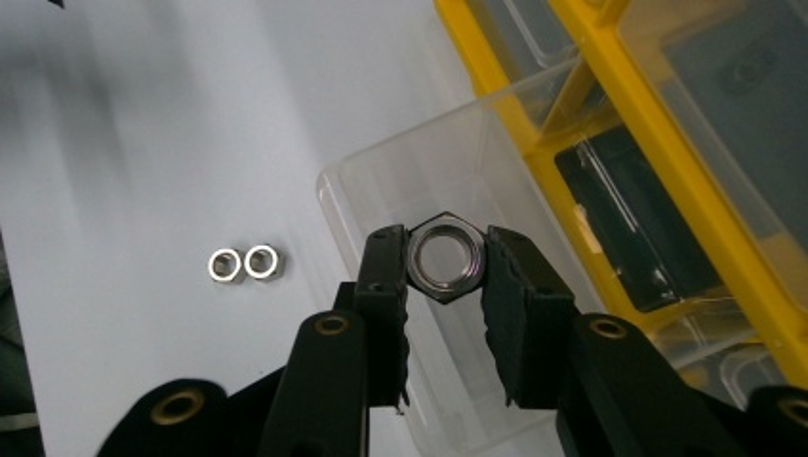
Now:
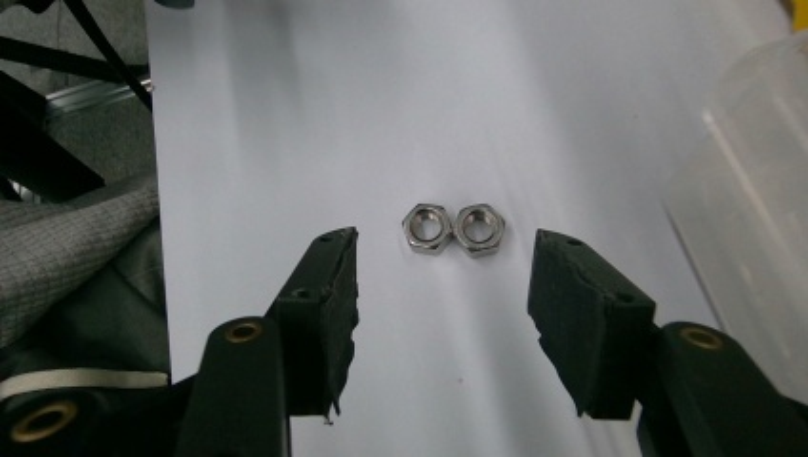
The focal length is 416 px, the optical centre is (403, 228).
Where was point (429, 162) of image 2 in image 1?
[231, 213]
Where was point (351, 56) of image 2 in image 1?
[165, 129]
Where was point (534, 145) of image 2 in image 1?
[307, 192]
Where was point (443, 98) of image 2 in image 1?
[239, 159]
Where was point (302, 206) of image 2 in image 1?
[134, 260]
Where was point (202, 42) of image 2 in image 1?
[33, 124]
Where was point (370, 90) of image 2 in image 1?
[182, 158]
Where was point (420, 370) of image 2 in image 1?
[231, 372]
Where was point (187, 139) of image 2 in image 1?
[29, 214]
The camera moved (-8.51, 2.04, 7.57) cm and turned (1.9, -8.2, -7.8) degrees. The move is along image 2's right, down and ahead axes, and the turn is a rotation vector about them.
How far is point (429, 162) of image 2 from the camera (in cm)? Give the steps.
Same point in image 1: (231, 213)
Lens distortion: small
Without the rotation = (231, 213) rotated by (-1.9, 8.2, 7.8) degrees = (300, 209)
Shift in x = 300 - 429 = -129 px
Pixels from centre = 300 - 403 = -103 px
Depth = (focal length · move right - pixels from centre · move ahead) / shift = (416 · (-8.51) - (-103) · 7.57) / (-129) = (-3540.16 - (-779.71)) / (-129) = -2760.45 / (-129) = 21.4 cm
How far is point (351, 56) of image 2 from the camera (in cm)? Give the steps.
Same point in image 1: (165, 129)
Lens distortion: small
Without the rotation = (165, 129) rotated by (-1.9, 8.2, 7.8) degrees = (253, 124)
Shift in x = 253 - 351 = -98 px
Pixels from centre = 253 - 403 = -150 px
Depth = (focal length · move right - pixels from centre · move ahead) / shift = (416 · (-8.51) - (-150) · 7.57) / (-98) = (-3540.16 - (-1135.5)) / (-98) = -2404.66 / (-98) = 24.5 cm
